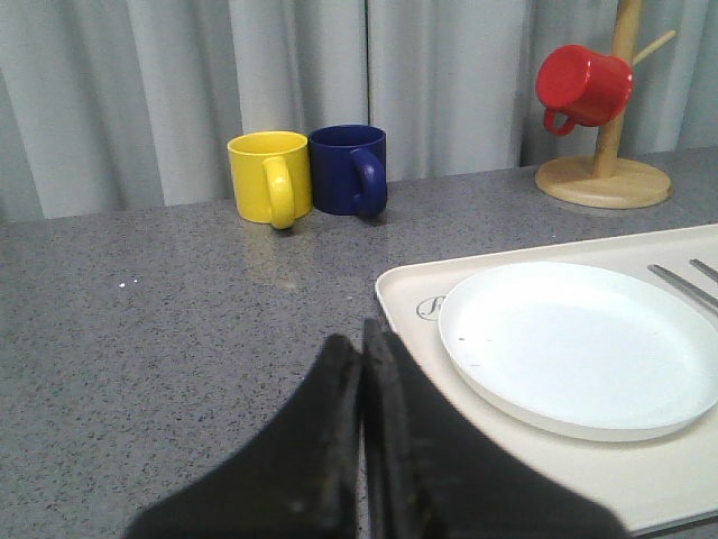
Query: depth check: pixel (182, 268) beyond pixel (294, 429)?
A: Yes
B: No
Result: A
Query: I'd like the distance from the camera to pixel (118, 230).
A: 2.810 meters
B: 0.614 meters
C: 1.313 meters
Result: B
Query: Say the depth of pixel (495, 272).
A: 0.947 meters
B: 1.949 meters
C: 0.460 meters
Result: C
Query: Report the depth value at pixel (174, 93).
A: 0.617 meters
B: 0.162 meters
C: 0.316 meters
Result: A
